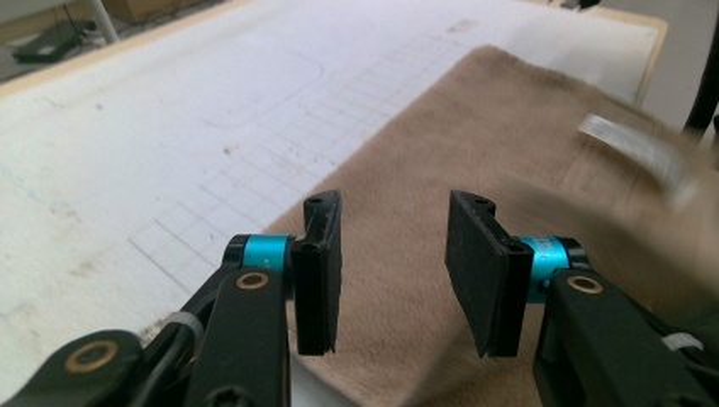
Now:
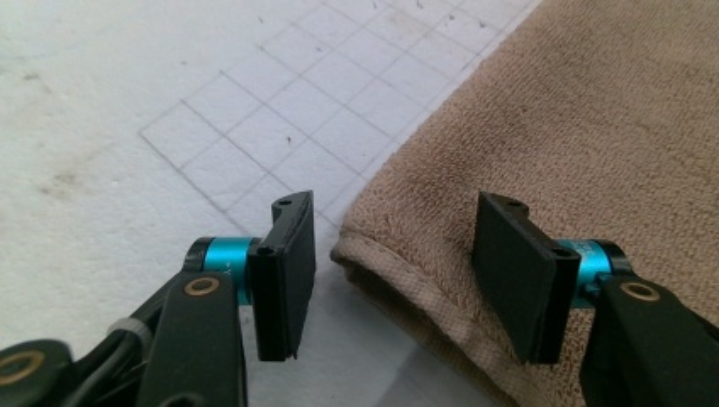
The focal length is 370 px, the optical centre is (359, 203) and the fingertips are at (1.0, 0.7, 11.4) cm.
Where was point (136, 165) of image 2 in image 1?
[125, 255]
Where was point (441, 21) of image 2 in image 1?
[309, 163]
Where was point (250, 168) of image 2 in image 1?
[188, 253]
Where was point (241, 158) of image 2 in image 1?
[184, 248]
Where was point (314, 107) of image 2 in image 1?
[228, 218]
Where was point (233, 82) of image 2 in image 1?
[184, 207]
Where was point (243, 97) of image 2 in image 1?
[189, 215]
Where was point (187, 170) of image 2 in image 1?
[153, 256]
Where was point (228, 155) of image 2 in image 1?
[176, 247]
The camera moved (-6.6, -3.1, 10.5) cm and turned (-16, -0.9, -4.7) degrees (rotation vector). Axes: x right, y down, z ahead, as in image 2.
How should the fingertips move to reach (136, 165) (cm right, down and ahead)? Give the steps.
Same point in image 1: (125, 255)
Lens distortion: small
Without the rotation = (125, 255) rotated by (16, 0.9, 4.7) degrees = (132, 132)
Shift in y = 132 - 165 = -33 px
Pixels from centre = 132 - 203 = -71 px
Depth = (focal length · move down - pixels from centre · move ahead) / shift = (370 · (-3.1) - (-71) · 10.5) / (-33) = (-1147 - (-745.5)) / (-33) = -401.5 / (-33) = 12.2 cm
Right of the camera = (x - centre x) · depth / focal length = (136 - 359) · 12.2 / 370 = -7.4 cm
Down from the camera = (y - centre y) · depth / focal length = (165 - 203) · 12.2 / 370 = -1.3 cm
From the fingertips = (right, down, depth) - fingertips = (-7.4, -1.3, 12.2) - (1.0, 0.7, 11.4) = (-8.4, -2.0, 0.8) cm
Would closing now pinch that exact spot? no
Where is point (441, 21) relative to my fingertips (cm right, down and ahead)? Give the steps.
Same point in image 1: (309, 163)
Lens distortion: small
Without the rotation = (309, 163) rotated by (16, 0.9, 4.7) degrees = (320, 48)
Shift in x = 320 - 441 = -121 px
Pixels from centre = 320 - 359 = -39 px
Depth = (focal length · move right - pixels from centre · move ahead) / shift = (370 · (-6.6) - (-39) · 10.5) / (-121) = (-2442 - (-409.5)) / (-121) = -2032.5 / (-121) = 16.8 cm
Right of the camera ≈ 3.8 cm
Down from the camera ≈ -8.4 cm
From the fingertips = (right, down, depth) - fingertips = (3.8, -8.4, 16.8) - (1.0, 0.7, 11.4) = (2.8, -9.1, 5.4) cm
Would closing now pinch that exact spot? no
